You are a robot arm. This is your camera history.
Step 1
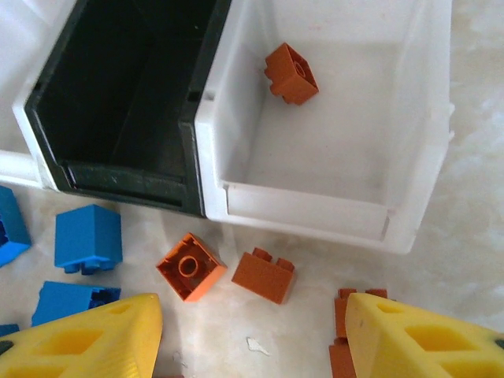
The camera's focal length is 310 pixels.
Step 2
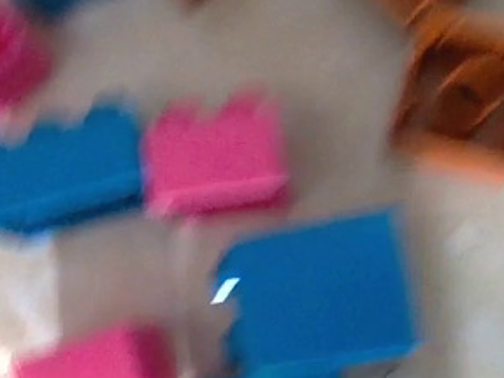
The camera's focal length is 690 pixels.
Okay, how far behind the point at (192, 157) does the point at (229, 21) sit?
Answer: about 3.9 centimeters
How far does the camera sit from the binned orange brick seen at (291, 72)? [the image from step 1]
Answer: about 21.1 centimeters
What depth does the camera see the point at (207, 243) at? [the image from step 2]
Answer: about 19.1 centimeters
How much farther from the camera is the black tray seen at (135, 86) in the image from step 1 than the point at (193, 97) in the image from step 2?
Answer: 7.8 centimeters
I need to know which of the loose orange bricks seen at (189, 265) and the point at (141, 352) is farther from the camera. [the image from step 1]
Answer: the loose orange bricks seen at (189, 265)
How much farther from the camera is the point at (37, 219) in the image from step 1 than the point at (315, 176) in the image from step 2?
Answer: 7.2 centimeters
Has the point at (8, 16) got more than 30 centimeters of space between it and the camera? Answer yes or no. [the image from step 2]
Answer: no
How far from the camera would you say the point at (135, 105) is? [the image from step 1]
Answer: about 27.6 centimeters
